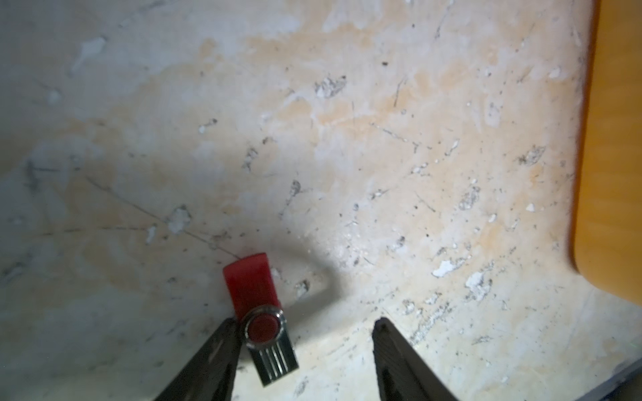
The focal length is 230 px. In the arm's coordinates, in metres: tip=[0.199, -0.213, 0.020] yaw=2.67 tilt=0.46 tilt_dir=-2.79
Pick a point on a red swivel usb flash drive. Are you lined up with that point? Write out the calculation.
Red swivel usb flash drive: at (256, 305)
Where the gripper would land: (305, 312)
Offset right in the image ≈ -0.022 m
Offset up in the image ≈ 0.012 m
Image right, in the arm's axes = (cos(yaw), sin(yaw)) = (cos(2.67), sin(2.67)) = (-0.891, 0.454)
Image up, in the arm's axes = (-sin(yaw), cos(yaw)) = (-0.454, -0.891)
Move = offset right * image right + offset up * image up = -0.022 * (-0.891, 0.454) + 0.012 * (-0.454, -0.891) = (0.014, -0.021) m
New position = tip + move = (0.199, -0.213) + (0.014, -0.021) = (0.213, -0.234) m
Distance to move = sqrt(0.014^2 + (-0.021)^2) = 0.025 m
Lined up (within 0.02 m)? 0.025 >= 0.02, so no
